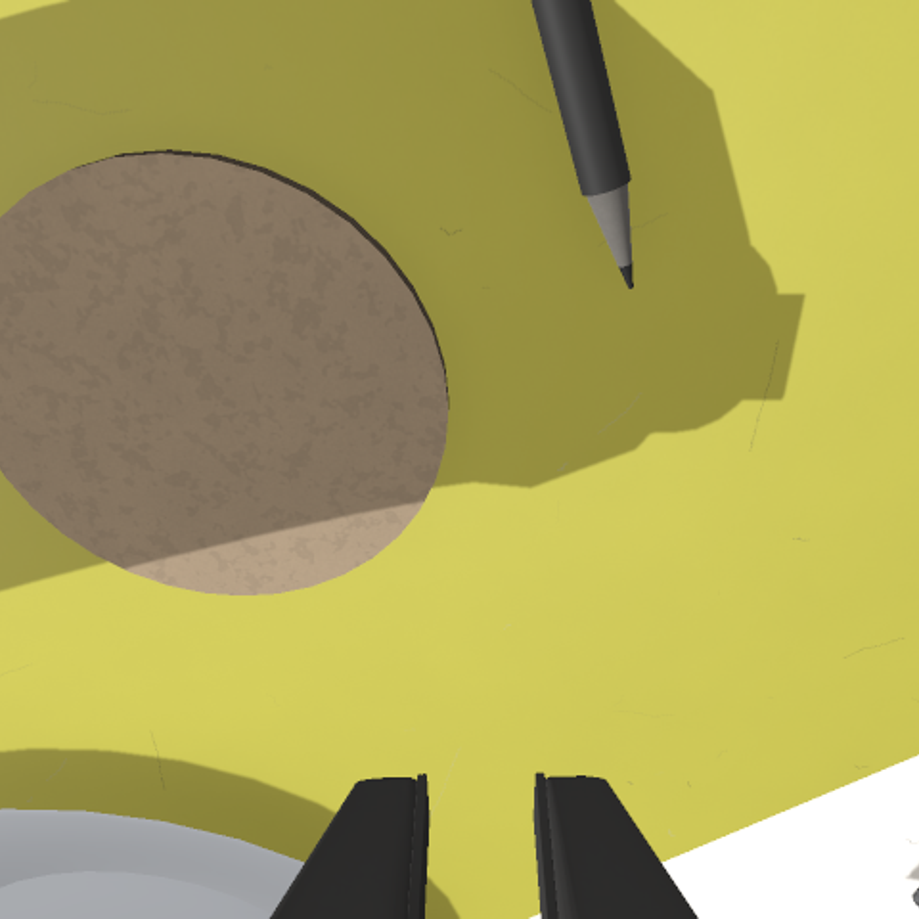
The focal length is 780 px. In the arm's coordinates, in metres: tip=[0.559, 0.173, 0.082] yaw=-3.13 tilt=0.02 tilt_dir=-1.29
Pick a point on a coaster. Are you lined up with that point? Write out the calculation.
Coaster: at (201, 372)
Where the gripper would land: (479, 437)
Error right in the picture ≈ -0.053 m
Error up in the picture ≈ 0.017 m
Picture right, in the arm's axes = (cos(yaw), sin(yaw)) = (cos(-3.13), sin(-3.13)) = (-1.000, -0.012)
Picture up, in the arm's axes = (-sin(yaw), cos(yaw)) = (0.012, -1.000)
Move = error right * picture right + error up * picture up = -0.053 * (-1.000, -0.012) + 0.017 * (0.012, -1.000) = (0.053, -0.016) m
Target = tip + move = (0.559, 0.173) + (0.053, -0.016) = (0.612, 0.157) m
Length of the move = sqrt(0.053^2 + (-0.016)^2) = 0.055 m
Lined up (within 0.02 m)? 0.055 >= 0.02, so no
